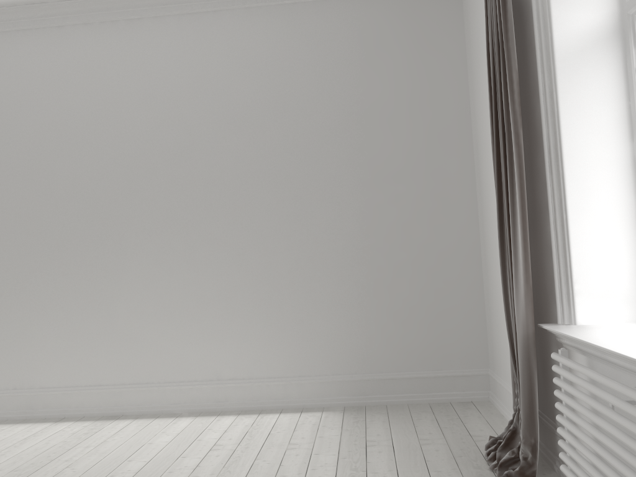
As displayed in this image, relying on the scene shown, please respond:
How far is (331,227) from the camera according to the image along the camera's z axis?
3893 mm

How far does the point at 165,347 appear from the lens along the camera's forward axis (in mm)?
3953

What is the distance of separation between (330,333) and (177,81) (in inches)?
84.1

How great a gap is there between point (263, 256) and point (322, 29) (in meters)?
1.68

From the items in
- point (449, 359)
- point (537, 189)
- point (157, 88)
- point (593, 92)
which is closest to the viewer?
point (593, 92)

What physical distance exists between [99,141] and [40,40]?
35.8 inches

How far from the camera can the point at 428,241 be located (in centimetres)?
383

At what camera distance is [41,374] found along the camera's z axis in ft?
13.2

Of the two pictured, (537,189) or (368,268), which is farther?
(368,268)

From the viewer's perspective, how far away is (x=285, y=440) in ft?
10.3

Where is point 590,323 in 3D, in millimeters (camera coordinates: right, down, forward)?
(1112, 346, 2245)

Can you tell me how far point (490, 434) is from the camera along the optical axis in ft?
9.95

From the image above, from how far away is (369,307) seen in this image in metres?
3.85

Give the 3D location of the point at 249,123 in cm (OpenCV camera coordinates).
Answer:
(-49, -83, 397)

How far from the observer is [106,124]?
13.3 ft

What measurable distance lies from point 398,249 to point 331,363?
92 cm

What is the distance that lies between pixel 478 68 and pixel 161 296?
105 inches

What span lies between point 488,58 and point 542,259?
3.47 feet

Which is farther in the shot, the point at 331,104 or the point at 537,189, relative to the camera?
the point at 331,104

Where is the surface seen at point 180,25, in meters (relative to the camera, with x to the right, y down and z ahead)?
(-1.01, -1.57, 4.04)

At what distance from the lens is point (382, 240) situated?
3859 mm

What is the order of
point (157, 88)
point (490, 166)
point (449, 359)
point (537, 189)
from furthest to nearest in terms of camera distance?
point (157, 88), point (449, 359), point (490, 166), point (537, 189)

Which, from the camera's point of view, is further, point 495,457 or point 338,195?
point 338,195
